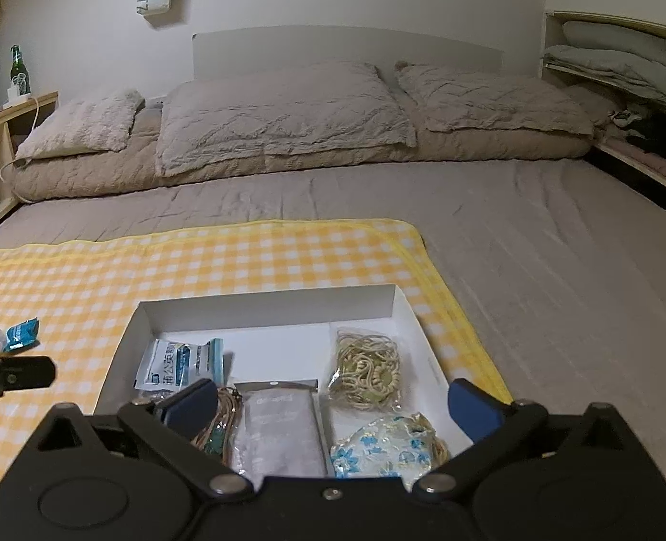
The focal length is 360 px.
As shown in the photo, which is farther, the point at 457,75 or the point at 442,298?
the point at 457,75

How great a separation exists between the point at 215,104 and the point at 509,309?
0.884 m

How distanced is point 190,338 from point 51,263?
414mm

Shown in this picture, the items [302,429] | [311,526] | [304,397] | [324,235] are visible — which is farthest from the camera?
[324,235]

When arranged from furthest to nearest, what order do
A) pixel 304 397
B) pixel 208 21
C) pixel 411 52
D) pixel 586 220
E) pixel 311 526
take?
pixel 411 52, pixel 208 21, pixel 586 220, pixel 304 397, pixel 311 526

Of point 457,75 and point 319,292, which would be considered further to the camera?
point 457,75

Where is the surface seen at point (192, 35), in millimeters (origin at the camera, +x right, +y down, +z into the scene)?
(-476, -811, 954)

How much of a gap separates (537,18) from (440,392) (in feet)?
5.294

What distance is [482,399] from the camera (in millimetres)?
100

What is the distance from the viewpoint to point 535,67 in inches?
46.32

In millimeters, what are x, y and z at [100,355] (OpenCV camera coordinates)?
(-295, 103, 372)

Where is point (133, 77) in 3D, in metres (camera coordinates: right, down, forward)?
(-0.706, -0.698, 0.985)

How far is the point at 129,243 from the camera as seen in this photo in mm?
594

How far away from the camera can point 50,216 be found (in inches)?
27.66

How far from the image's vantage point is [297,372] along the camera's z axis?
36.3 centimetres

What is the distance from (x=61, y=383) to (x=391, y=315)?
429 millimetres

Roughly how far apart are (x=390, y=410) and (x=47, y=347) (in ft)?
1.527

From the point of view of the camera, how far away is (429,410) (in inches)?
12.38

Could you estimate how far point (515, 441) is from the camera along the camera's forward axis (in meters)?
0.064

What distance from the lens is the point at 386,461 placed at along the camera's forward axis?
238 millimetres

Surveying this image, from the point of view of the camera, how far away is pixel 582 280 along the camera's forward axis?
49.2cm

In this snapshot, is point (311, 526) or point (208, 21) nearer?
point (311, 526)

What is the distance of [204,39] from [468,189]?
0.982 metres
